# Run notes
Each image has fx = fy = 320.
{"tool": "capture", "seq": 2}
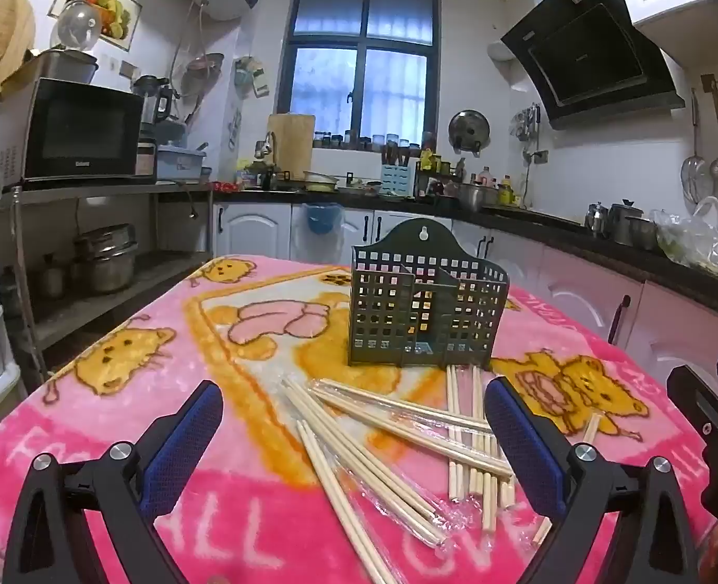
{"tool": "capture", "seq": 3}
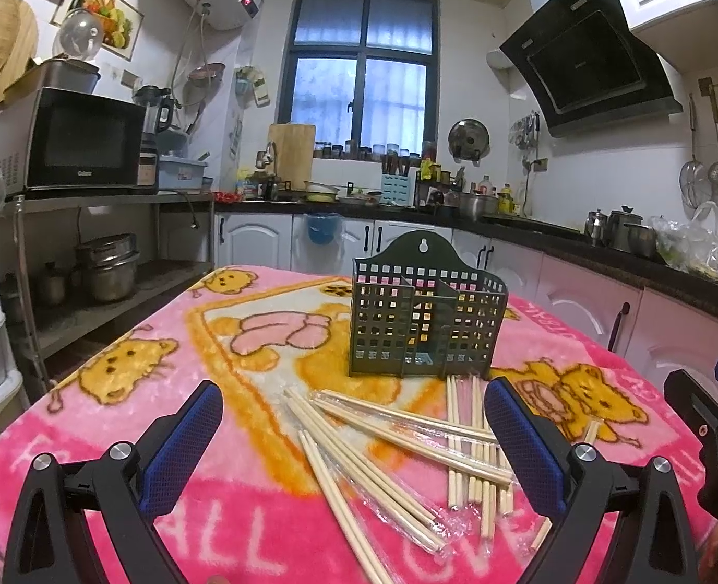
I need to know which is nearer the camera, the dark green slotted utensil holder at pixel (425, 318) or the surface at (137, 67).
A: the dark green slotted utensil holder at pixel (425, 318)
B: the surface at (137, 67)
A
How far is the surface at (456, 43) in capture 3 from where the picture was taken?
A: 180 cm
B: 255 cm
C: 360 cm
A
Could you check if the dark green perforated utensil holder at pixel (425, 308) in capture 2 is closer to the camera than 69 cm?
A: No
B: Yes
B
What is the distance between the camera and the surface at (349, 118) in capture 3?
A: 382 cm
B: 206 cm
B
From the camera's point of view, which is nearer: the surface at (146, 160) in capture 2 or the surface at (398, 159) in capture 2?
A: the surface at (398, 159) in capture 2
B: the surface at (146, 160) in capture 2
B
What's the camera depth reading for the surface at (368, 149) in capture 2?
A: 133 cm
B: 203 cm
B
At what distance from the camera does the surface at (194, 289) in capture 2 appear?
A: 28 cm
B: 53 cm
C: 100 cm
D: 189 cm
B
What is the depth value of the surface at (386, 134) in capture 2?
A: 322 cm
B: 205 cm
B
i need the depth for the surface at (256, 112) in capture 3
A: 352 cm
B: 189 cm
B
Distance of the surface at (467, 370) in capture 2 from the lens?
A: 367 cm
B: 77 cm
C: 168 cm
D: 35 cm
D
